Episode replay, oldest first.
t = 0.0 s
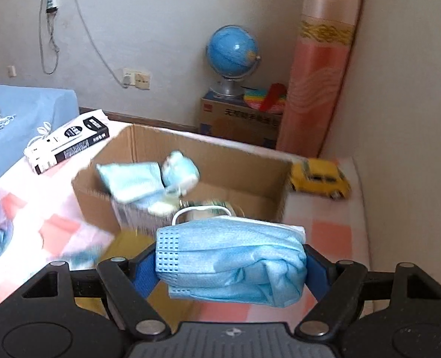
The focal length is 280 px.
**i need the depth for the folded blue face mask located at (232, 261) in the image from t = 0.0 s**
11.1 centimeters

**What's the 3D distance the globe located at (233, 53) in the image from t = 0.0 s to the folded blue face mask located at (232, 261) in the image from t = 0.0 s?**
97.3 centimeters

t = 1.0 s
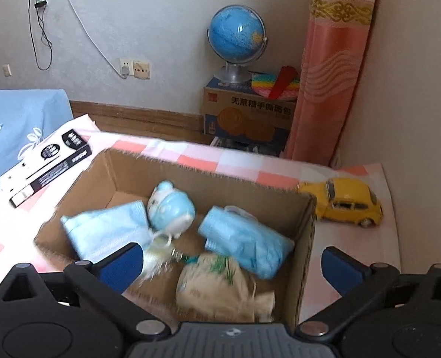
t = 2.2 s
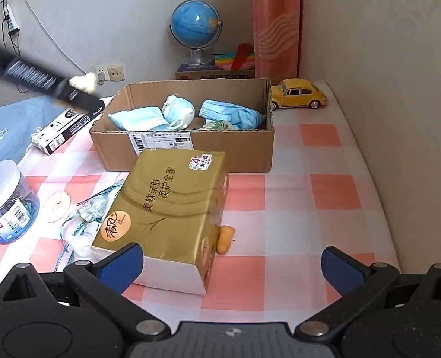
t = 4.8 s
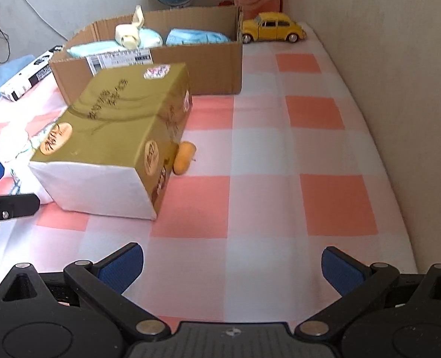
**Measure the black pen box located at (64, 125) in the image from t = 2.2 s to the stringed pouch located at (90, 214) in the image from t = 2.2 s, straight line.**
26.3 centimeters

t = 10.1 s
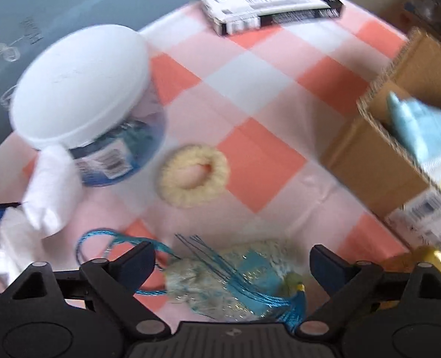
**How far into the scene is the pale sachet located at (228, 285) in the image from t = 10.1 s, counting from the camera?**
15.7 centimeters

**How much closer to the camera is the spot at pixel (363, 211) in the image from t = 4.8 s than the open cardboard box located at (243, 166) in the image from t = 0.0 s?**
16.7 centimeters

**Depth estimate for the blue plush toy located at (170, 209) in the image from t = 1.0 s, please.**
26.4 centimeters

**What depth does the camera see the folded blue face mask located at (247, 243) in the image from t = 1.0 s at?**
24.4 centimeters

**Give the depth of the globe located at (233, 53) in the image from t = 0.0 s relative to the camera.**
94.9 centimeters

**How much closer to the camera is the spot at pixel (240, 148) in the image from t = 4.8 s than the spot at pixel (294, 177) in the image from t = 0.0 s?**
14.6 centimeters

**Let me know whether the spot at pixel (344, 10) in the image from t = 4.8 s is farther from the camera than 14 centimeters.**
Yes

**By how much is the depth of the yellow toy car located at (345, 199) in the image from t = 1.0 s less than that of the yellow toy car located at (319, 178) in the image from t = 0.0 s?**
9.2 centimeters

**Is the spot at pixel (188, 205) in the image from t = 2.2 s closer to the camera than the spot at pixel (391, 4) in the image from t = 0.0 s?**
Yes

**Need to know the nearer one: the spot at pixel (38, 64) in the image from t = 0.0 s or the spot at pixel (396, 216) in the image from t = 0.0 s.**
The spot at pixel (396, 216) in the image from t = 0.0 s

